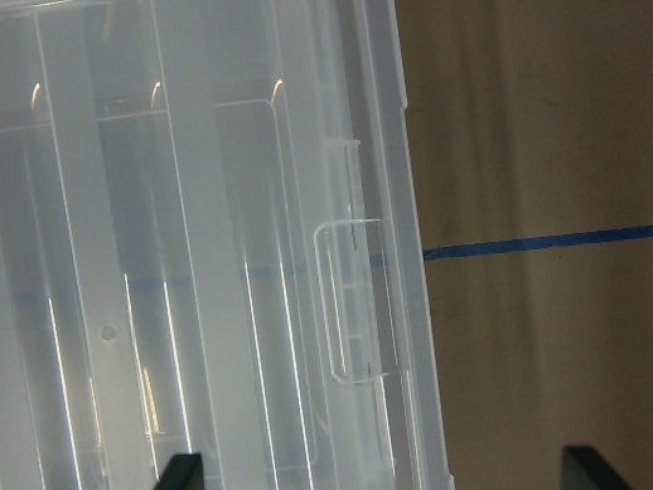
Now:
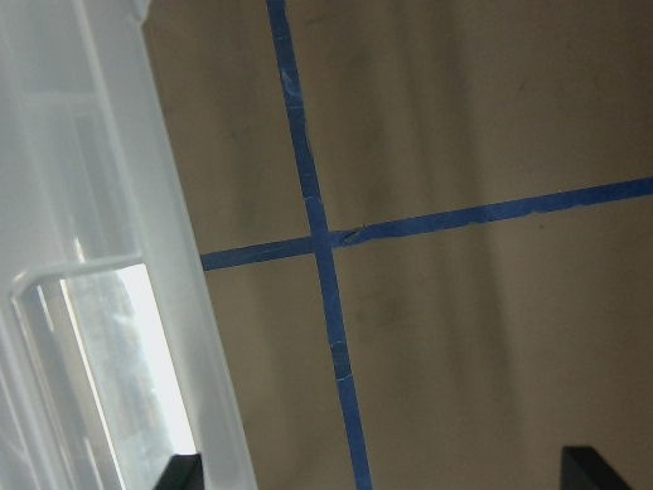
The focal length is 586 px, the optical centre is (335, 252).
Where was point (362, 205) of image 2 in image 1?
[438, 233]
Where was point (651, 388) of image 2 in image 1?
[634, 377]
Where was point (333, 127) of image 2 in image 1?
[423, 180]
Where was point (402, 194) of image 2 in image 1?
[466, 227]
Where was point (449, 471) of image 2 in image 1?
[488, 432]
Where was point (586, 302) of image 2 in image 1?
[589, 311]
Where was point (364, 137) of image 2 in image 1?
[443, 188]
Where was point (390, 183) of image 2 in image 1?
[458, 219]
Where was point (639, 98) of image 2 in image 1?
[625, 174]
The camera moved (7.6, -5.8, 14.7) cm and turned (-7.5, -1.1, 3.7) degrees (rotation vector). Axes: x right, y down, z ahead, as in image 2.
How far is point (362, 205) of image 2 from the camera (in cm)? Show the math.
In image 1: (438, 233)
Lens distortion: small
With the camera's turn undone = (438, 233) rotated by (7.5, 1.1, -3.7) degrees = (447, 148)
Disparity in x = 447 - 362 = 85 px
Pixels from centre = 447 - 335 = 112 px
Depth = (focal length * move right - pixels from centre * move ahead) / disparity = (586 * 7.6 - 112 * 14.7) / 85 = (4453.6 - 1646.4) / 85 = 2807.2 / 85 = 33.0 cm
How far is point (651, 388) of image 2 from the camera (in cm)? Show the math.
In image 1: (634, 377)
Lens distortion: small
With the camera's turn undone = (634, 377) rotated by (7.5, 1.1, -3.7) degrees = (648, 280)
Disparity in y = 280 - 388 = -108 px
Pixels from centre = 280 - 252 = 28 px
Depth = (focal length * move down - pixels from centre * move ahead) / disparity = (586 * (-5.8) - 28 * 14.7) / (-108) = (-3398.8 - 411.6) / (-108) = -3810.4 / (-108) = 35.3 cm
